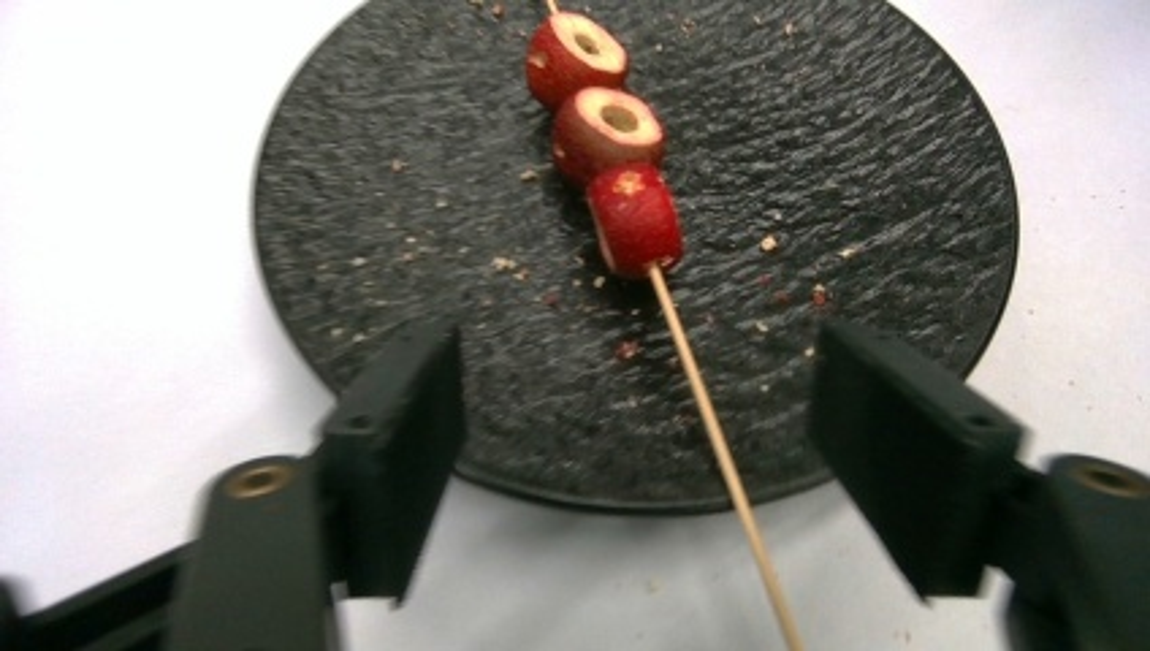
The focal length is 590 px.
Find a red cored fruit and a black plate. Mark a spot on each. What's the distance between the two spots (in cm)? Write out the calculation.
Red cored fruit: at (627, 193), depth ≈ 13.9 cm
Black plate: at (836, 155), depth ≈ 17.5 cm
Difference in the image plane ≈ 6.9 cm
Depth difference = 17.5 − 13.9 = 3.6 cm
Straight-line distance = √(difference in the image plane² + depth difference²) = √(6.9² + 3.6²) = 7.8 cm
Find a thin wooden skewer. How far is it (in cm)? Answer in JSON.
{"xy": [711, 427], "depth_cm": 12.5}
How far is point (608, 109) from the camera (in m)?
0.160
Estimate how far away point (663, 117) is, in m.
0.188
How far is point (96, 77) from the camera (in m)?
0.213
